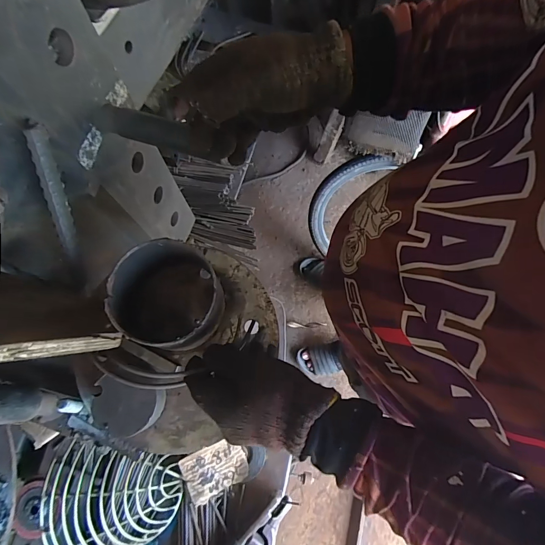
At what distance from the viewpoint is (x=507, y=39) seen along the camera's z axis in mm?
282

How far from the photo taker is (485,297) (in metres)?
0.186

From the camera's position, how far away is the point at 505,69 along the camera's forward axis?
29.5 centimetres

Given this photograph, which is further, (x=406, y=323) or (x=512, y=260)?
(x=406, y=323)

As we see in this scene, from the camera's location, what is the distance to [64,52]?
1.121ft

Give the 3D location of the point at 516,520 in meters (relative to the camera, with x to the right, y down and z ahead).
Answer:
(0.176, 0.179, 0.250)

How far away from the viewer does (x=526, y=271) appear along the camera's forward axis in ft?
0.547

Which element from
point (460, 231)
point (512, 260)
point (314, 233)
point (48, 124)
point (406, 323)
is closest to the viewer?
point (512, 260)

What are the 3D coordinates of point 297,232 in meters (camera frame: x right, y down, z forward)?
(0.101, -0.159, 1.374)

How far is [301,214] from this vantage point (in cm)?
138.7

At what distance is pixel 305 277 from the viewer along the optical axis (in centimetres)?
131.4

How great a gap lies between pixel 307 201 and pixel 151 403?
3.780 feet

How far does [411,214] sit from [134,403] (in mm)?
330

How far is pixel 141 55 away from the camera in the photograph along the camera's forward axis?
0.549m

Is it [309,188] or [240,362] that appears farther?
[309,188]

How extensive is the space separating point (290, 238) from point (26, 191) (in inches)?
39.98

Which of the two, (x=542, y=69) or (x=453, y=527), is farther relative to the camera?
(x=453, y=527)

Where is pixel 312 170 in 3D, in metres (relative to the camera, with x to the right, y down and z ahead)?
(0.166, -0.422, 1.436)

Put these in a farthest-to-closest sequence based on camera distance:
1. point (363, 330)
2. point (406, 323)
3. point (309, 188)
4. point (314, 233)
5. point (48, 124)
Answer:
point (309, 188) > point (314, 233) > point (48, 124) > point (363, 330) > point (406, 323)

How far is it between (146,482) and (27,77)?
618 millimetres

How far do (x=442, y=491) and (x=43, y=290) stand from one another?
0.469 metres

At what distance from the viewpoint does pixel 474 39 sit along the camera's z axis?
28.7 cm

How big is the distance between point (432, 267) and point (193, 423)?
0.306m
